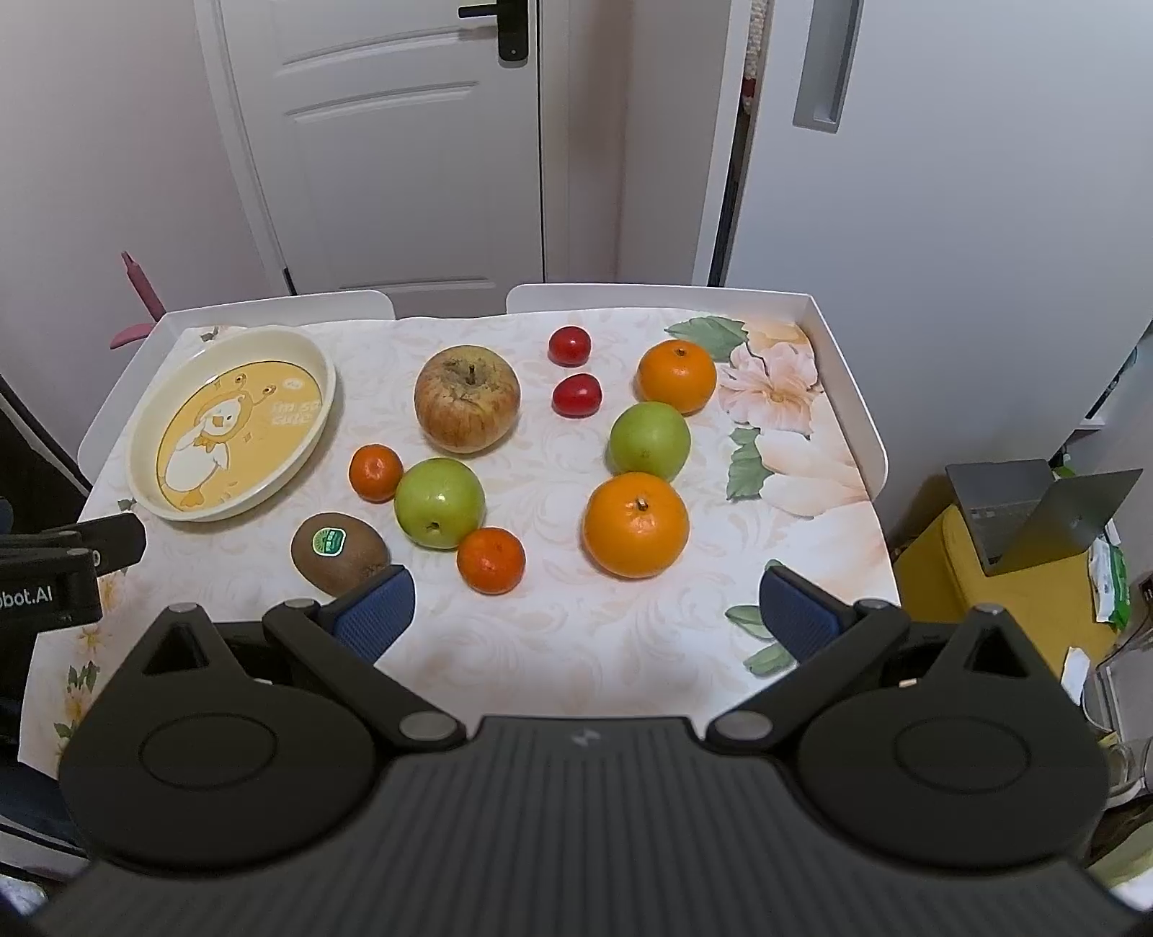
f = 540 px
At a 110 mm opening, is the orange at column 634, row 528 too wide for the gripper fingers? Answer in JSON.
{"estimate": false}
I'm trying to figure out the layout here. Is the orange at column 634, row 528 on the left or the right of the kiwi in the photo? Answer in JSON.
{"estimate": "right"}
